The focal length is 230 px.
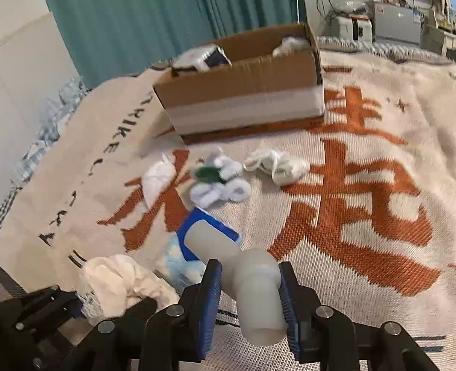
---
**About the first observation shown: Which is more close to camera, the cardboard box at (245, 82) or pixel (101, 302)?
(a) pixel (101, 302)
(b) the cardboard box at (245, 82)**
(a) pixel (101, 302)

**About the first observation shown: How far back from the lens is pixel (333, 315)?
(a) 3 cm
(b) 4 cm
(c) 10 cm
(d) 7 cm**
(d) 7 cm

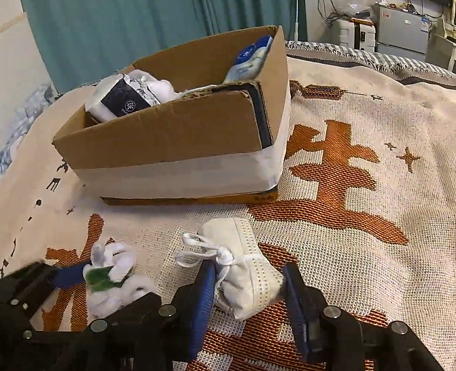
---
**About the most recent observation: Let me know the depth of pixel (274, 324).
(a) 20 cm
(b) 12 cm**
(b) 12 cm

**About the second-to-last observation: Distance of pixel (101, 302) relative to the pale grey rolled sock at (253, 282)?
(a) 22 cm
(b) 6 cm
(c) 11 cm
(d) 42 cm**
(c) 11 cm

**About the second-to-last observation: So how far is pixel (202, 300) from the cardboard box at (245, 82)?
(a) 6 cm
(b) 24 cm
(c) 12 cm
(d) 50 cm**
(b) 24 cm

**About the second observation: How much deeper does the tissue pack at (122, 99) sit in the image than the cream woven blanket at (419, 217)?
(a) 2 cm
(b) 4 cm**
(b) 4 cm

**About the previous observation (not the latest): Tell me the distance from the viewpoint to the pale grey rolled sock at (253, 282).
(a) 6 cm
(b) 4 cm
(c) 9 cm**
(c) 9 cm

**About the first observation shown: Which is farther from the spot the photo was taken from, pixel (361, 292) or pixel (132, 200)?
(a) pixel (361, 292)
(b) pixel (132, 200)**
(b) pixel (132, 200)

